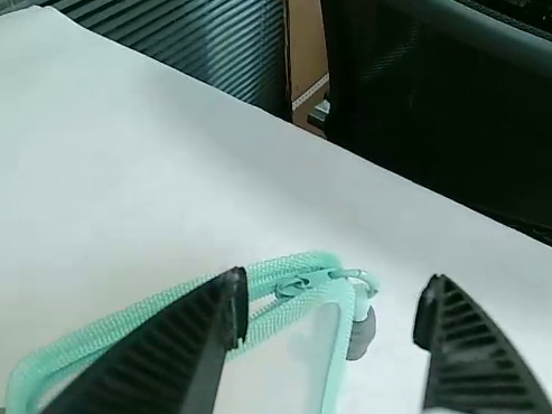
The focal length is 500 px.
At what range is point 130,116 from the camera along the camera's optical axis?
0.596 meters

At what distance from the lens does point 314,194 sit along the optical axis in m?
0.533

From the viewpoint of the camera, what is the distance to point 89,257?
0.463m

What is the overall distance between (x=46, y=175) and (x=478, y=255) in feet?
1.458

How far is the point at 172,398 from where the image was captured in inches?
3.51

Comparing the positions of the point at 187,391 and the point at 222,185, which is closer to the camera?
the point at 187,391

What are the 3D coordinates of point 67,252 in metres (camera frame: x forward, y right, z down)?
(0.466, -0.191, 0.042)

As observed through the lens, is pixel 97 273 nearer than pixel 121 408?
No

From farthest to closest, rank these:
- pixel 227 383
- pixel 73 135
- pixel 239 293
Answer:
pixel 73 135
pixel 227 383
pixel 239 293

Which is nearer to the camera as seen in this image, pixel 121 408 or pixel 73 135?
pixel 121 408

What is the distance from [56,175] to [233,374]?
0.287 meters

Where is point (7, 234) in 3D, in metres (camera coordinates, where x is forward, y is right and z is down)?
(0.475, -0.251, 0.026)

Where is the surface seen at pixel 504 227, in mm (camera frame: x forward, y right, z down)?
(518, 234, 21)

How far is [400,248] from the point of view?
49.2cm

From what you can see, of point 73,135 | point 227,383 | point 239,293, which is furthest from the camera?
point 73,135

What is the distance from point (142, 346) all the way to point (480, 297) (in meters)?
0.422

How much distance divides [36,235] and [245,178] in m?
0.211

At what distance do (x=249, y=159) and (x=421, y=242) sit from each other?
0.672ft

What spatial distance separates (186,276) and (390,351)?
0.617 ft

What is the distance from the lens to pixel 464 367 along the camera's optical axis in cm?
9.4

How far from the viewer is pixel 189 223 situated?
49.7cm

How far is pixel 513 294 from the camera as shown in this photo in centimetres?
46.5

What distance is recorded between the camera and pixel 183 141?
57.4cm
